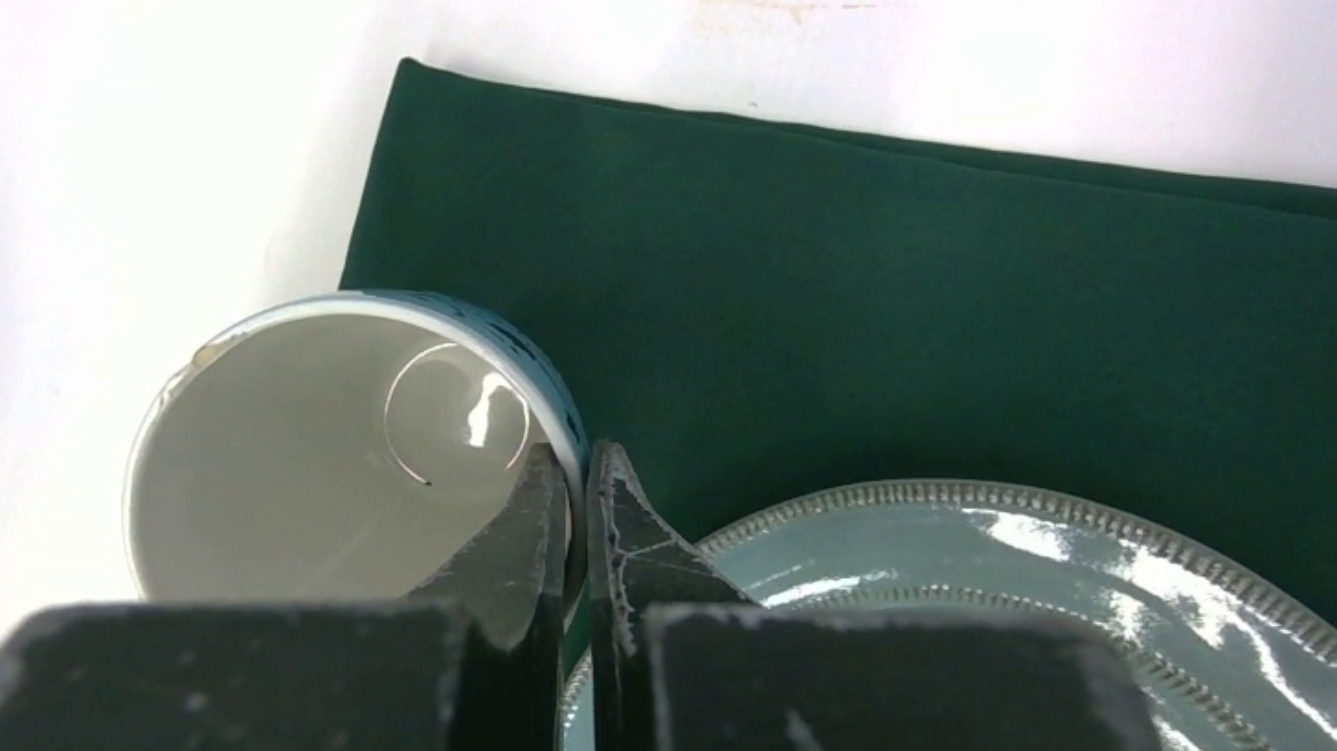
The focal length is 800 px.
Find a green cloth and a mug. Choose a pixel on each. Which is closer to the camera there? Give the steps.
Green cloth: pixel (827, 309), depth ≈ 22.7 cm
Mug: pixel (340, 430), depth ≈ 18.5 cm
Compare the depths: 18.5 < 22.7
Closer to the camera: mug
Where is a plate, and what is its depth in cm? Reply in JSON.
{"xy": [1253, 676], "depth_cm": 17.2}
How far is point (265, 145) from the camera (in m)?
0.312
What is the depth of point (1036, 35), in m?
0.217
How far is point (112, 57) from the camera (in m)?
0.349
